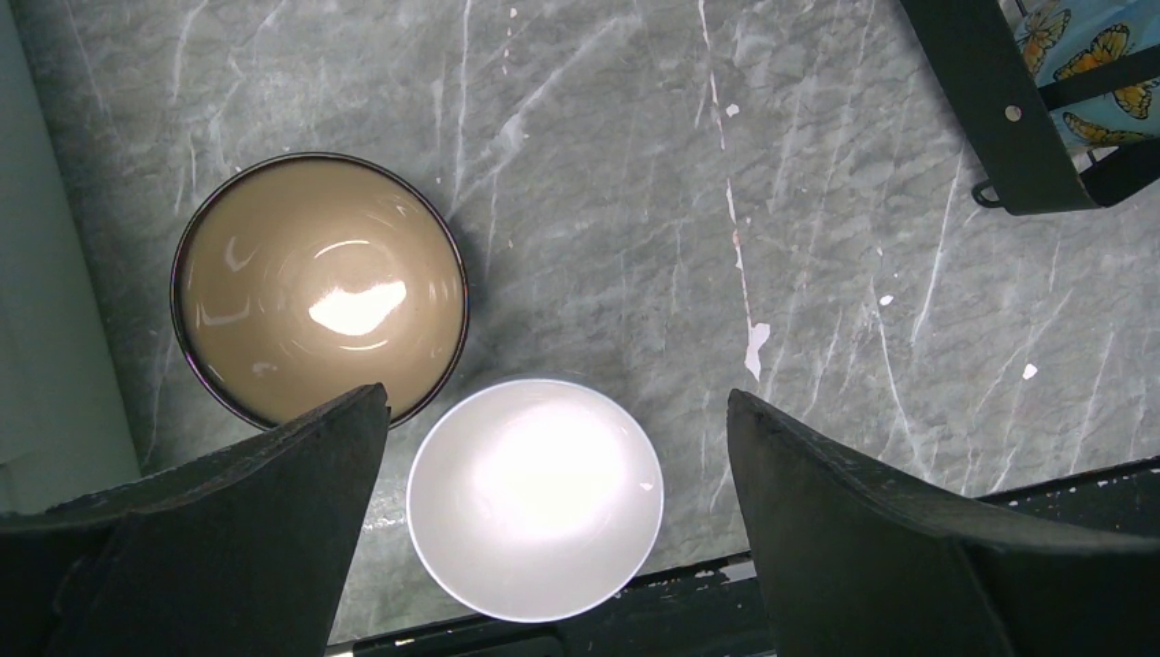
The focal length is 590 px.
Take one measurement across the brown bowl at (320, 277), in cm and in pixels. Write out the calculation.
Physical span ≈ 12.1 cm
Opposite edges: (171, 293), (465, 286)
Apparent span = √((465 − 171)² + (293 − 286)²) = 294 px
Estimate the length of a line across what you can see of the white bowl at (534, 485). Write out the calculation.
Physical span ≈ 11.8 cm
Opposite edges: (406, 500), (662, 500)
Apparent span = 662 − 406 = 256 px
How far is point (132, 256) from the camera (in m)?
0.301
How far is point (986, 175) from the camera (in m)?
0.342
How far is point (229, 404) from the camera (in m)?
0.250
